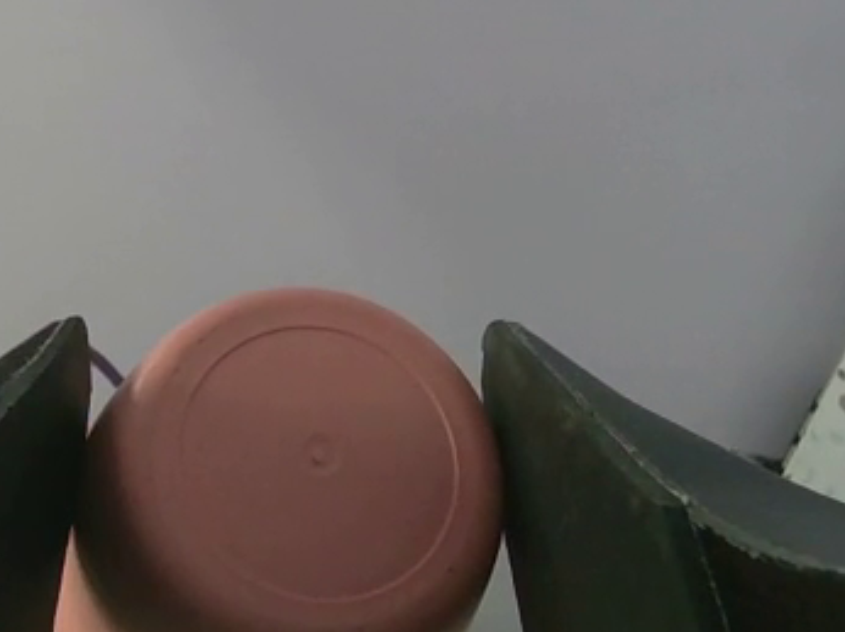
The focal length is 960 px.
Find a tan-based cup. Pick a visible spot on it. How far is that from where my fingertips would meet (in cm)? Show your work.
Where the fingertips would meet: pixel (288, 342), depth: about 14.9 cm
Tan-based cup: pixel (286, 540), depth: about 11.9 cm
Forward = object depth - fingertip depth = 11.9 - 14.9 = -3.0 cm
Right of the fingertips: about 0.0 cm
Down from the fingertips: about 2.1 cm
Straight-line distance = sqrt(forward^2 + right^2 + down^2) = sqrt((-3.0)^2 + 0.0^2 + 2.1^2) = 3.7 cm
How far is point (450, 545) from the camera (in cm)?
12.2
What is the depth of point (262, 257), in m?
0.673
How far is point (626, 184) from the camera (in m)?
0.650
